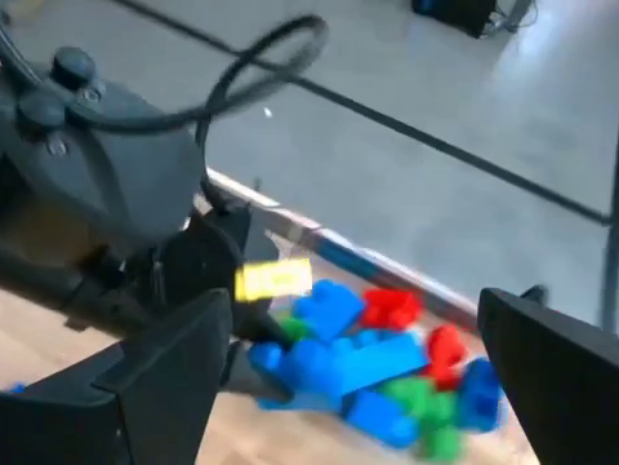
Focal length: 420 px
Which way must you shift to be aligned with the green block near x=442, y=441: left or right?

Right.

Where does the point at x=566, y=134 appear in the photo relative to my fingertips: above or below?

Above.

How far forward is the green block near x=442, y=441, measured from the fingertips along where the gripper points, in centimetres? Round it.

21 centimetres.

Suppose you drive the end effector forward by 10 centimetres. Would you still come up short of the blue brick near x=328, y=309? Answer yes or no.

Yes.

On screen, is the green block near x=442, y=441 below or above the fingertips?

Below.

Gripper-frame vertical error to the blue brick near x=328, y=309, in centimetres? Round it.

Down: 17 centimetres.

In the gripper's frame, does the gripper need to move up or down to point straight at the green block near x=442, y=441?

Down.

